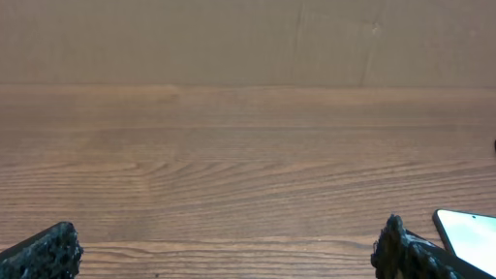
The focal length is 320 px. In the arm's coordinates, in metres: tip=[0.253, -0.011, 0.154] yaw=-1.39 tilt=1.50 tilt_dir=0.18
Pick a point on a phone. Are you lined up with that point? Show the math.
Phone: pixel (482, 238)
Going straight down, the gripper lands: below the picture
Gap right in the picture ≈ 0.251 m
Gap up in the picture ≈ 0.143 m
Picture right, in the arm's axes = (cos(yaw), sin(yaw)) = (cos(-1.39), sin(-1.39)) = (0.180, -0.984)
Picture up, in the arm's axes = (-sin(yaw), cos(yaw)) = (0.984, 0.180)
Move = gap right · picture right + gap up · picture up = 0.251 · (0.180, -0.984) + 0.143 · (0.984, 0.180) = (0.186, -0.221) m
Goal = tip + move = (0.253, -0.011) + (0.186, -0.221) = (0.439, -0.232) m
Distance to move = √(0.186² + (-0.221)²) = 0.289 m
Lined up (within 0.02 m)? 0.289 ≥ 0.02, so no
